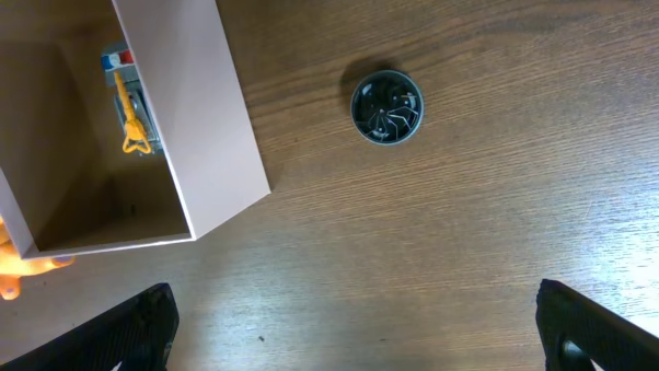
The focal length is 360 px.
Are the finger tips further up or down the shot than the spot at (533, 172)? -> down
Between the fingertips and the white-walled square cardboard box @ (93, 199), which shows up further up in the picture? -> the white-walled square cardboard box @ (93, 199)
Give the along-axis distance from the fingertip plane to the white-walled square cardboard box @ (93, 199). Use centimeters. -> roughly 25.0 cm
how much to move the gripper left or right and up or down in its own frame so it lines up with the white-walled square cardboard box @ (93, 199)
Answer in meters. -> 0.267 m to the left; 0.108 m down
